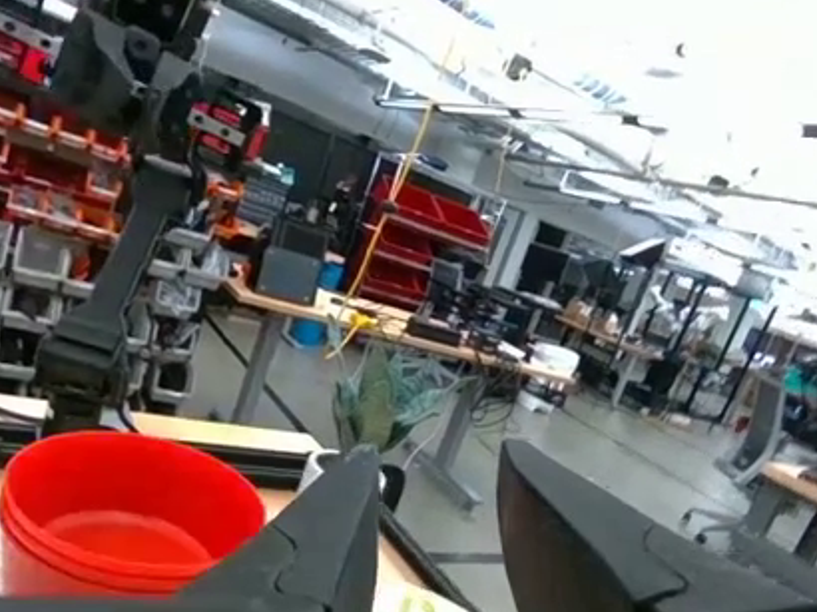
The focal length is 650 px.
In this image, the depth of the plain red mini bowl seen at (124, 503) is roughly 13.8 inches.
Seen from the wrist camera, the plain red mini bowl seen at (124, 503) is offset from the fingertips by 5.7 inches to the left.
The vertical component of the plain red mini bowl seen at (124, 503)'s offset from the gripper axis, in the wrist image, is 5.6 inches down.
